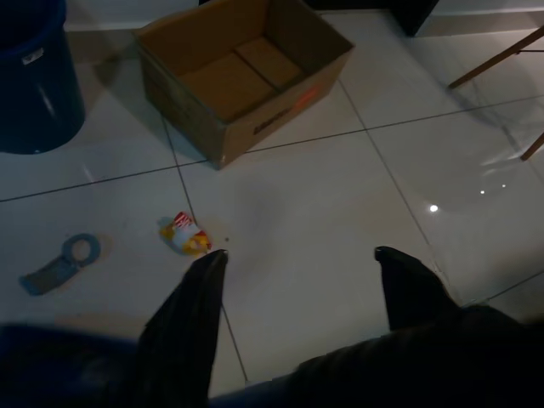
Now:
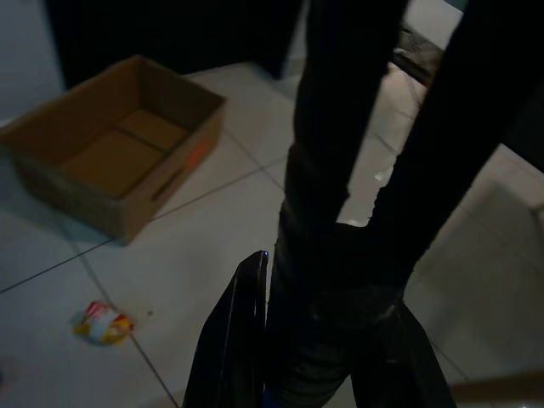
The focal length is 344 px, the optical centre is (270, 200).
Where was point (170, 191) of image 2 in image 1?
[271, 129]
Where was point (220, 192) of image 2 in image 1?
[318, 143]
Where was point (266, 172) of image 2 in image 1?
[368, 135]
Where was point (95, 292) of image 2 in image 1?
[185, 205]
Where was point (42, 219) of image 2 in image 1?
[153, 124]
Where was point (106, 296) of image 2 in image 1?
[192, 211]
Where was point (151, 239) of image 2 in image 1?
[243, 170]
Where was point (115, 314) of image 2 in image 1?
[197, 229]
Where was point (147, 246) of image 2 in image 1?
[237, 176]
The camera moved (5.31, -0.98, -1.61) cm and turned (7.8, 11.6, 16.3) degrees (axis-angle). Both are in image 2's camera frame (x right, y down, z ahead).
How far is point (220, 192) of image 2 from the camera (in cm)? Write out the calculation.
Match in image 1: (318, 143)
Lens distortion: small
With the camera's turn undone = (318, 143) rotated by (-7.8, -11.6, -16.3) degrees = (238, 189)
Parallax in x = 238 - 220 = 18 px
Pixels from centre = 238 - 270 = -32 px
Depth = (focal length * move right - pixels from centre * move ahead) / parallax = (344 * 5.31 - (-32) * (-1.61)) / 18 = (1826.64 - 51.52) / 18 = 1775.12 / 18 = 98.6 cm
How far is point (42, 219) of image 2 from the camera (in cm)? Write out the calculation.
Match in image 1: (153, 124)
Lens distortion: small
With the camera's turn undone = (153, 124) rotated by (-7.8, -11.6, -16.3) degrees = (60, 215)
Parallax in x = 60 - 42 = 18 px
Pixels from centre = 60 - 270 = -210 px
Depth = (focal length * move right - pixels from centre * move ahead) / parallax = (344 * 5.31 - (-210) * (-1.61)) / 18 = (1826.64 - 338.1) / 18 = 1488.54 / 18 = 82.7 cm
